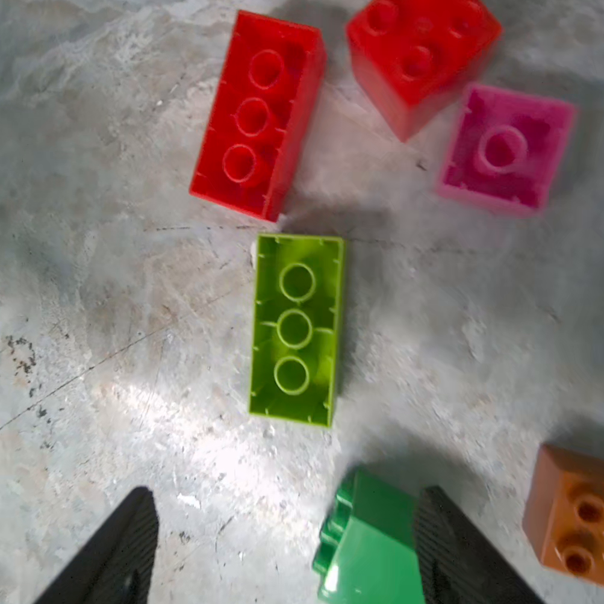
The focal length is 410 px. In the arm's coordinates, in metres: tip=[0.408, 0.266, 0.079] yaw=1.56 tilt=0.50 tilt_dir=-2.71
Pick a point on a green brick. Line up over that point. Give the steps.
Green brick: pixel (368, 552)
Spot straight below the gripper: (311, 427)
Gap right in the image ≈ 0.020 m
Gap up in the image ≈ -0.036 m
Image right, in the arm's axes = (cos(yaw), sin(yaw)) = (cos(1.56), sin(1.56)) = (0.011, 1.000)
Image up, in the arm's axes = (-sin(yaw), cos(yaw)) = (-1.000, 0.011)
Move = gap right × image right + gap up × image up = 0.020 × (0.011, 1.000) + (-0.036) × (-1.000, 0.011) = (0.036, 0.020) m
Target = tip + move = (0.408, 0.266) + (0.036, 0.020) = (0.444, 0.286) m
Distance to move = √(0.036² + 0.020²) = 0.041 m
Already lined up (within 0.02 m)? 0.041 ≥ 0.02, so no
